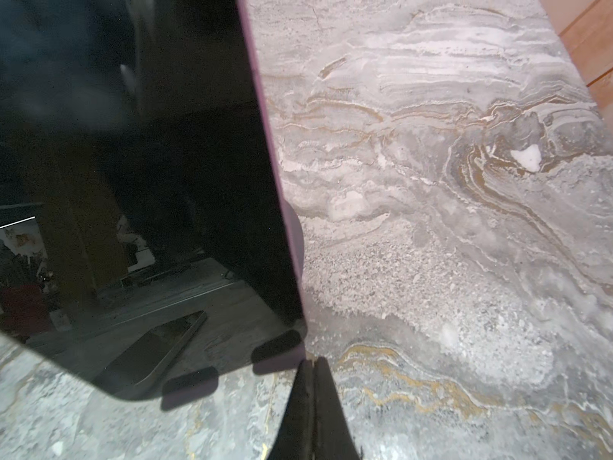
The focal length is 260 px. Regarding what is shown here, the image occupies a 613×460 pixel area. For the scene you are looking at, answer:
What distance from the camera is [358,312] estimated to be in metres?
0.150

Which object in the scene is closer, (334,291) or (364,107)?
(334,291)

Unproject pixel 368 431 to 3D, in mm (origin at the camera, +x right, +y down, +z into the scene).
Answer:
(34, 102, 139)

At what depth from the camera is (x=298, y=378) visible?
82mm

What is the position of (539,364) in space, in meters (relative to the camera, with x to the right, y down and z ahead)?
(0.137, 0.074, 0.149)

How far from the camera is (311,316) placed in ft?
0.487

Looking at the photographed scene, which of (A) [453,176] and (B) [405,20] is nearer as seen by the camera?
(A) [453,176]

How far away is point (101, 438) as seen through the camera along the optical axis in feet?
0.441

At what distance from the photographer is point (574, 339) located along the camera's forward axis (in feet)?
0.501

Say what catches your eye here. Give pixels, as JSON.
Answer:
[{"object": "phone", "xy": [121, 159]}]

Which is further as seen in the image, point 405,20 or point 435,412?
point 405,20

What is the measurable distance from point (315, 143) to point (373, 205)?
0.176 feet

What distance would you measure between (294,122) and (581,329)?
0.215 meters

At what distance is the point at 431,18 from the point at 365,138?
0.111 metres

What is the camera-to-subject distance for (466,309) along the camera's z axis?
153 mm

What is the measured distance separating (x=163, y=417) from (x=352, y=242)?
0.134m

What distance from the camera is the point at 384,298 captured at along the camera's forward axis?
0.499 ft

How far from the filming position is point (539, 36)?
19.2cm
